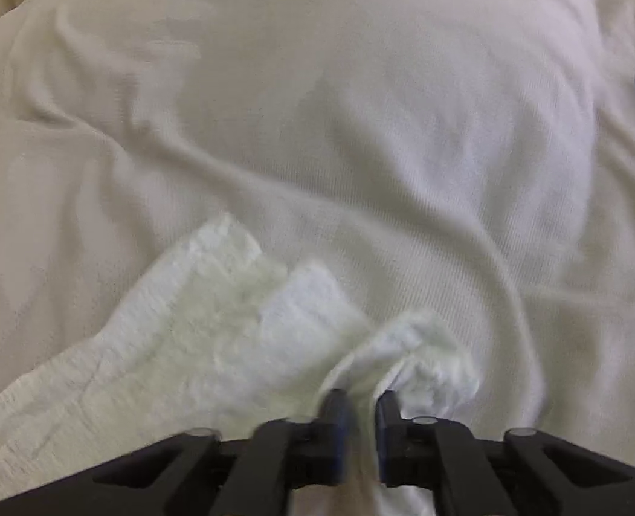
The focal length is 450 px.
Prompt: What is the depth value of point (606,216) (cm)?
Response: 20.3 centimeters

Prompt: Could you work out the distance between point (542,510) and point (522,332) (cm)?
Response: 12.2 centimeters

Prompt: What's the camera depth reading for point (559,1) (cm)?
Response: 29.7 centimeters

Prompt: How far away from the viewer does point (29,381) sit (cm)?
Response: 17.0 centimeters

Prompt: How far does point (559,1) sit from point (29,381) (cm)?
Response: 45.5 centimeters

